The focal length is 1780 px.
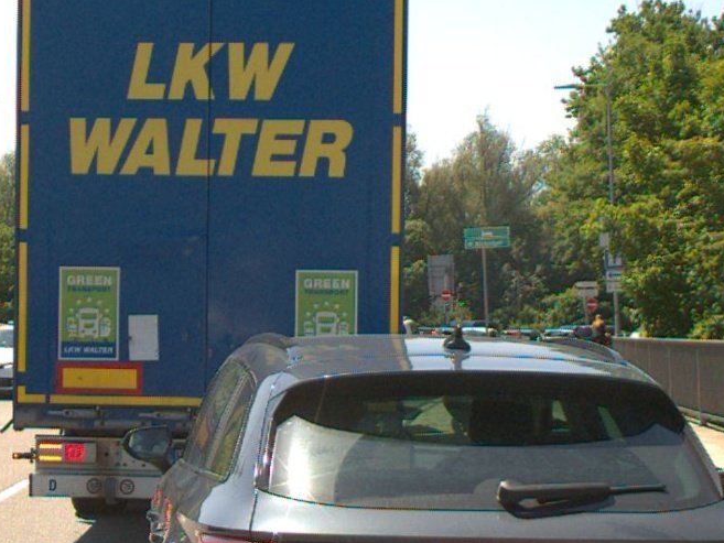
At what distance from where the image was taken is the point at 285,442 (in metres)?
4.63

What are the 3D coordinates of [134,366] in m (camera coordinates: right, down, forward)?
(-1.49, 0.59, 11.58)

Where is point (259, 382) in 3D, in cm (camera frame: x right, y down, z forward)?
(-31, 33, 546)

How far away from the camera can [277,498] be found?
4.47 metres

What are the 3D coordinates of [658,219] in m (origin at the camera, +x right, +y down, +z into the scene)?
(7.80, -1.30, 48.95)

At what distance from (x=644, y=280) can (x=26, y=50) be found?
38.2m

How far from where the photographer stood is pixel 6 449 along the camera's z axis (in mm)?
21139

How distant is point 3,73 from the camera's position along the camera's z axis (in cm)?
1160

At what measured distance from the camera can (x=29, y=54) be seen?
37.9 feet

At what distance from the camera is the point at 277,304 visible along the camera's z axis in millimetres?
11553

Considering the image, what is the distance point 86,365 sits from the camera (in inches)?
455

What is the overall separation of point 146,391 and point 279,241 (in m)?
1.28

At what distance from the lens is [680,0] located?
72575mm

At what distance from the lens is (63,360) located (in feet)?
37.2
